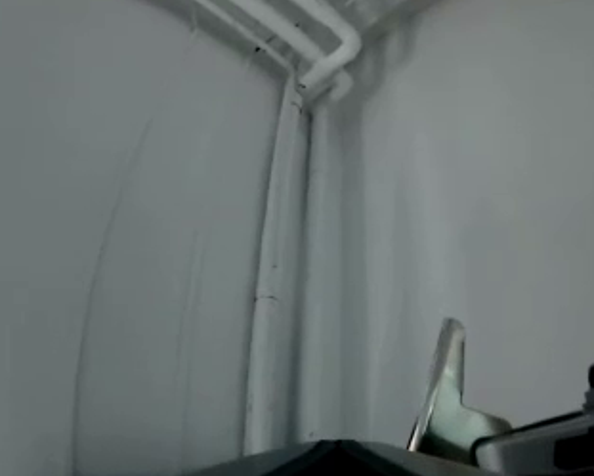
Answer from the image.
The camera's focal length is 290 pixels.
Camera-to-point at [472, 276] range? 0.952 metres
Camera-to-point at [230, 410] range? 0.834 metres
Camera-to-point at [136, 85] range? 1.032 metres
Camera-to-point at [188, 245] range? 0.965 metres
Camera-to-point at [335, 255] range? 1.435 metres
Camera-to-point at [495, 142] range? 1.098 metres
